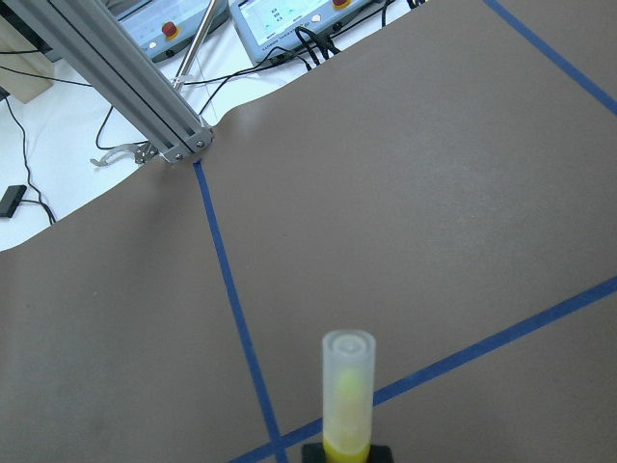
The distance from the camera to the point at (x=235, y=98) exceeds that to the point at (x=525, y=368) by 40.1 centimetres.
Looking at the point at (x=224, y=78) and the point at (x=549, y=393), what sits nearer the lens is the point at (x=549, y=393).
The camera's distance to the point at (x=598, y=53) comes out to 42.9 centimetres.
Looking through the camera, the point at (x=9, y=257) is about 69.0 centimetres away.
